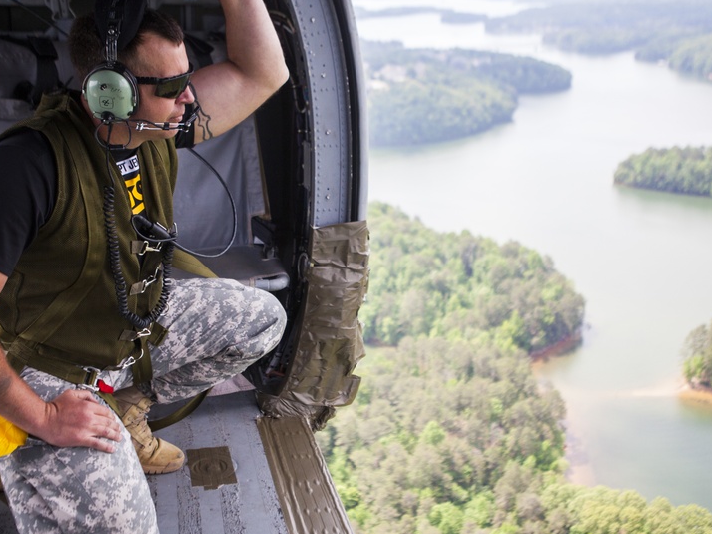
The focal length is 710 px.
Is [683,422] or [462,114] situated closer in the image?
[683,422]

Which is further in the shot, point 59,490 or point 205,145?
point 205,145

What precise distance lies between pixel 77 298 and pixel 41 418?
10.5 inches

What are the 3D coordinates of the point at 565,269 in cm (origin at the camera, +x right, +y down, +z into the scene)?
(792, 11, 2702)

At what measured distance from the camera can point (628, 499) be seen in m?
17.3

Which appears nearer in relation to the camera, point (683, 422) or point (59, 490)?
point (59, 490)

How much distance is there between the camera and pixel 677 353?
22.1 m

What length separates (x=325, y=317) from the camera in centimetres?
225

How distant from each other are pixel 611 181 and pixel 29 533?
99.9ft

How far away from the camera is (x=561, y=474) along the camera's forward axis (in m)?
17.9

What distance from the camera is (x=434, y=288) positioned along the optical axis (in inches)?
1010

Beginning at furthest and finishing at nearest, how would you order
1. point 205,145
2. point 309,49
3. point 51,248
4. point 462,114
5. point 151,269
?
point 462,114 > point 205,145 > point 309,49 > point 151,269 > point 51,248

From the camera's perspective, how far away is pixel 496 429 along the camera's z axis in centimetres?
2038

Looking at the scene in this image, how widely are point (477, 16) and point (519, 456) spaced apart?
20.8 m

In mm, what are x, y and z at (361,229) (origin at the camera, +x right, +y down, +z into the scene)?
(18, -118, 2214)

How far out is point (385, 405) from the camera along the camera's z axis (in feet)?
79.3

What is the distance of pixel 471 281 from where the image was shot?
88.0ft

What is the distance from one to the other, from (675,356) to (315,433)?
22149 millimetres

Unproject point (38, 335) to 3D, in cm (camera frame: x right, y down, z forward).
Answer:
(-69, 15, 154)

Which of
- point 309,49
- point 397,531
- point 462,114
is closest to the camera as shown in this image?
point 309,49

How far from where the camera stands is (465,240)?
30.1m

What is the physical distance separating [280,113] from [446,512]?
598 inches

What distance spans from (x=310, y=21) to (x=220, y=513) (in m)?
1.39
